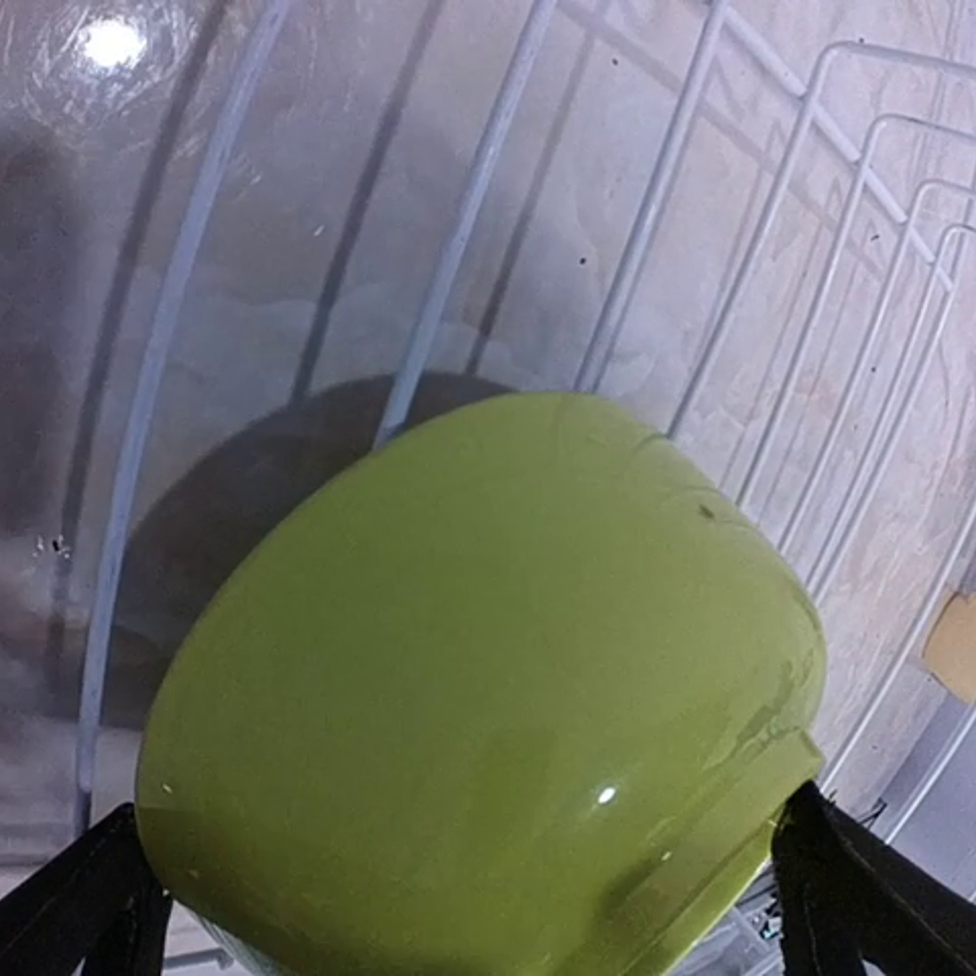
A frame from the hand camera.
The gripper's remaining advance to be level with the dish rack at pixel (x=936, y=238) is 16.4 cm.
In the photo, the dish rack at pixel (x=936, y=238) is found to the right of the gripper.
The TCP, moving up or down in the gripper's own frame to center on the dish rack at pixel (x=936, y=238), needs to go 7.7 cm up.
